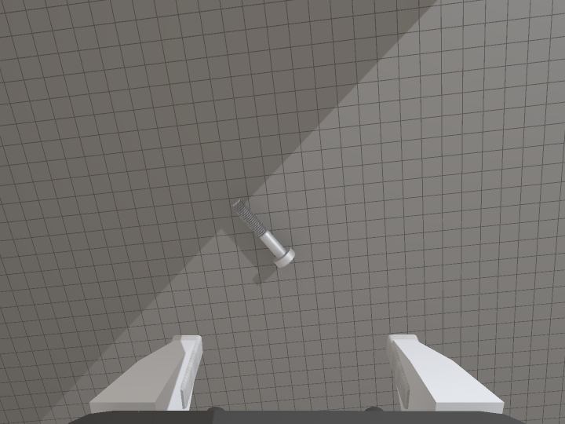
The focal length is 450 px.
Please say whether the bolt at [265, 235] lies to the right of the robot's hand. No
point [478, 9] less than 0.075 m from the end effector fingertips No
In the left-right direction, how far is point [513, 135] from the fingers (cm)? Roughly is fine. 10 cm to the right
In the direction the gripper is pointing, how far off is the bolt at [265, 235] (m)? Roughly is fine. About 0.08 m
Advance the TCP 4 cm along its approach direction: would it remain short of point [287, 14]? Yes
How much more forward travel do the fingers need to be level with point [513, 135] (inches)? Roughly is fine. About 4 in
